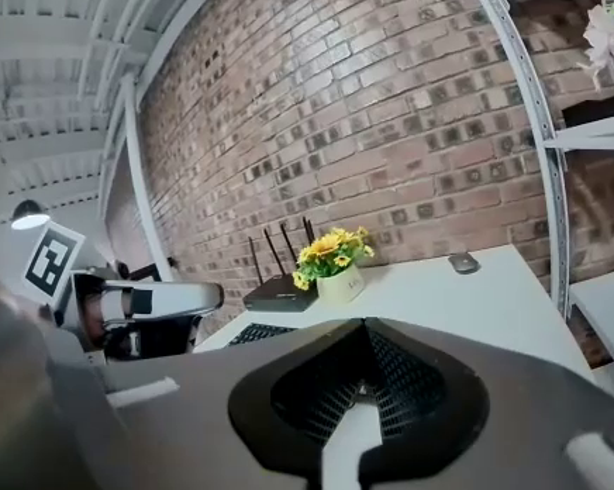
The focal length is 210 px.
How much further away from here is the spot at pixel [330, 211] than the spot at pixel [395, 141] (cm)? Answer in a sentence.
The spot at pixel [330, 211] sits deeper in the scene than the spot at pixel [395, 141], by 20.3 cm.
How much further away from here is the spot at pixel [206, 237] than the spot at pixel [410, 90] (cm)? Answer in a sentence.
The spot at pixel [206, 237] sits deeper in the scene than the spot at pixel [410, 90], by 84.8 cm.
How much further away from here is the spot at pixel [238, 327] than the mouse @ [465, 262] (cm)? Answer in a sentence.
The spot at pixel [238, 327] sits deeper in the scene than the mouse @ [465, 262], by 20.1 cm.
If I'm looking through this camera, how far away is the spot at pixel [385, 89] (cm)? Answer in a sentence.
Looking through the camera, the spot at pixel [385, 89] is about 46.0 cm away.
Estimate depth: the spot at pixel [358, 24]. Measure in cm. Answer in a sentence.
The camera is separated from the spot at pixel [358, 24] by 42.4 cm.
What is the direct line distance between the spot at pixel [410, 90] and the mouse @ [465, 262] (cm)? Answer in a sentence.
The direct distance between the spot at pixel [410, 90] and the mouse @ [465, 262] works out to 47.8 cm.
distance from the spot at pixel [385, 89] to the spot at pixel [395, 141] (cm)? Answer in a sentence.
The distance of the spot at pixel [385, 89] from the spot at pixel [395, 141] is about 15.5 cm.
